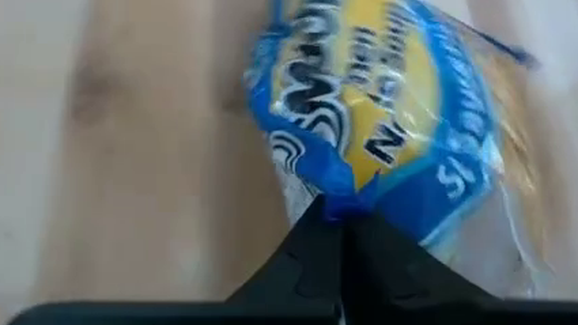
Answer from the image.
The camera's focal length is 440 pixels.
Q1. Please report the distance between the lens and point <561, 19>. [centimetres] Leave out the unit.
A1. 25.4

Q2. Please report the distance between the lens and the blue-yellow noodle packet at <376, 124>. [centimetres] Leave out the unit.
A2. 10.9

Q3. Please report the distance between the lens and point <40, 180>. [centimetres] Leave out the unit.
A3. 12.5

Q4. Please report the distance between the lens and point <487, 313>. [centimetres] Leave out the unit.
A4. 4.0

